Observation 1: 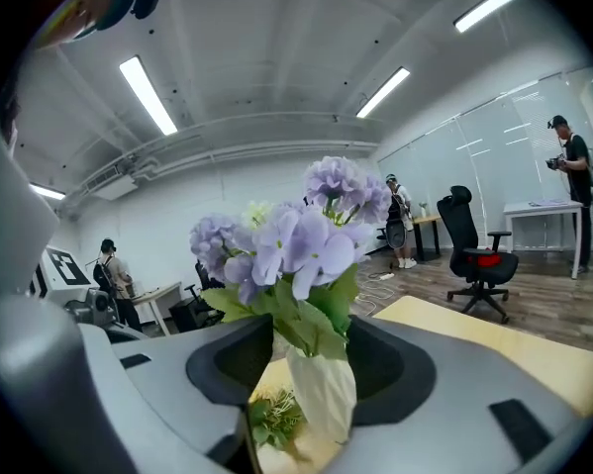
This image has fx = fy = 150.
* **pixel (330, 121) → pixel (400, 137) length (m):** 1.8
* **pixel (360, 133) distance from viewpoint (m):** 3.5
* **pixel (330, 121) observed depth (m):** 3.1
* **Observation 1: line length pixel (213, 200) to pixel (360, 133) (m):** 4.2
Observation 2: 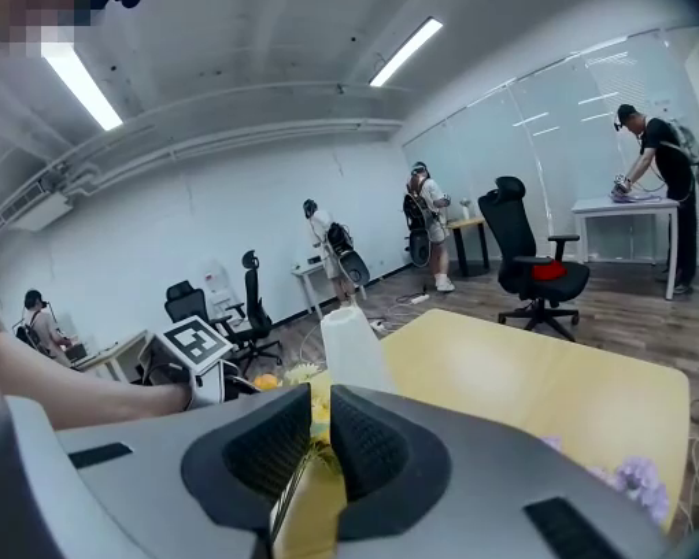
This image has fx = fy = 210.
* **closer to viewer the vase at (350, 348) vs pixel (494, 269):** vase at (350, 348)
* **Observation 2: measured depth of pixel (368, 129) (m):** 3.4
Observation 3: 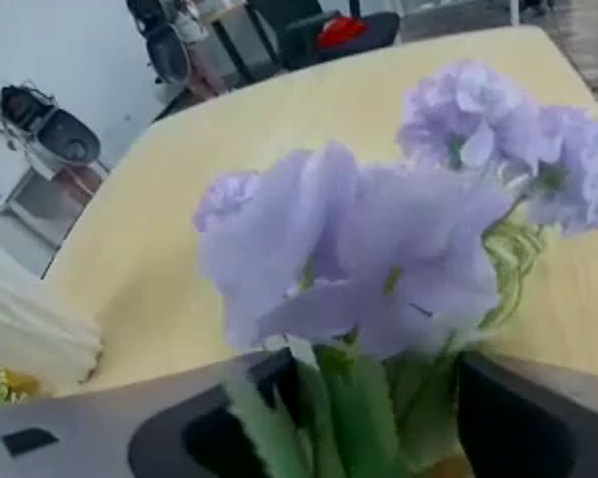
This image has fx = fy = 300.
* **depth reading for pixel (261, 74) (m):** 3.0
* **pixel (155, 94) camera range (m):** 3.5
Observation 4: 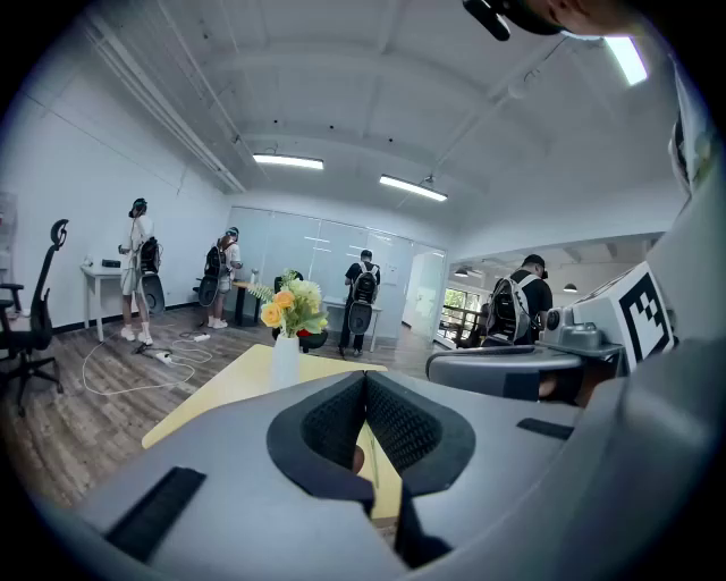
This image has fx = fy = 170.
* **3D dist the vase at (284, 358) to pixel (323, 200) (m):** 4.2
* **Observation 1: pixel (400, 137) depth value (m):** 2.8
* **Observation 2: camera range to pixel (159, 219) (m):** 2.2
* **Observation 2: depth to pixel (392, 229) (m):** 4.0
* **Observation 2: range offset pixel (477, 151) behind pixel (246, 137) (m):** 0.5
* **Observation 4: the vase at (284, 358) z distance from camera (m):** 0.4
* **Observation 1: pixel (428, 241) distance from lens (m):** 2.7
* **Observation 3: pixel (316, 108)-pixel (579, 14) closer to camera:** pixel (316, 108)
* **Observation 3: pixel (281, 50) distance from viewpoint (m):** 1.3
